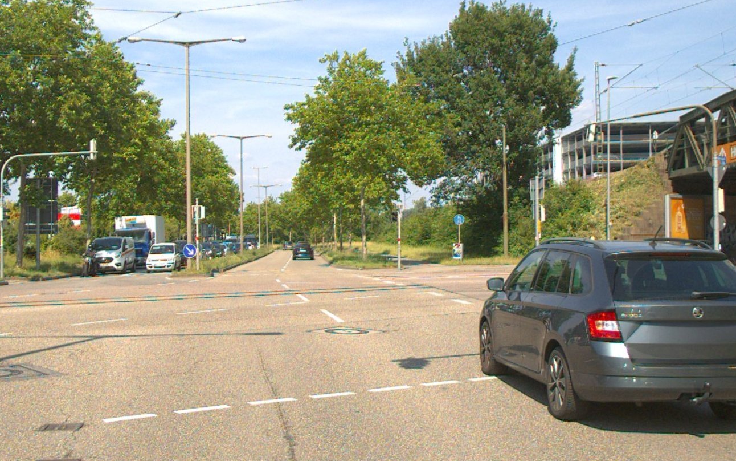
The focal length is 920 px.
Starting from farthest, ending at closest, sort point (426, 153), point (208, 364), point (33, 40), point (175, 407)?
point (426, 153) → point (33, 40) → point (208, 364) → point (175, 407)

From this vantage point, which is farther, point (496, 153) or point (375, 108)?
point (496, 153)

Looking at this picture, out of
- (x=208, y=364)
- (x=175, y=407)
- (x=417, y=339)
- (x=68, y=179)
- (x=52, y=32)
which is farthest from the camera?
(x=68, y=179)

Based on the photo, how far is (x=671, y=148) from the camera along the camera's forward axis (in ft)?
193

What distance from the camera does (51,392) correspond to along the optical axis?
8.69m

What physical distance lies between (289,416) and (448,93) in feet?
187

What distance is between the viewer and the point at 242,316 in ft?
57.0

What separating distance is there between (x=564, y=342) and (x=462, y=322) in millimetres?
8402

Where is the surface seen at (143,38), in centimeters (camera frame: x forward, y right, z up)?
(4109, -1013, 827)

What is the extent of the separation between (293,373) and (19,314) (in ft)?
34.0

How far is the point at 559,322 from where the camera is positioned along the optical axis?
7673mm

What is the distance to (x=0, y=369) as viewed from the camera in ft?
33.8

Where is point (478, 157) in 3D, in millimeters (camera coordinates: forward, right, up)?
(62256, 7408, 4697)

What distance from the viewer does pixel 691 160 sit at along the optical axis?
57.1 metres

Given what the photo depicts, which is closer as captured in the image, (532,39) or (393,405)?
(393,405)

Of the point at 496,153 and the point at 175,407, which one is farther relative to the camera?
the point at 496,153

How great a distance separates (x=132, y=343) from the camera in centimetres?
1277

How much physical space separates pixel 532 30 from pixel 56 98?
108ft

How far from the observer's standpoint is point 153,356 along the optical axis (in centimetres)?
1142

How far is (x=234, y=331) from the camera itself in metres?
14.5

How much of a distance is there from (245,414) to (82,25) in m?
41.7

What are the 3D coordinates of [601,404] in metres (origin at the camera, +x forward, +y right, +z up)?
(7.38, 1.84, -1.31)

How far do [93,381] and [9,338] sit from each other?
4.64m
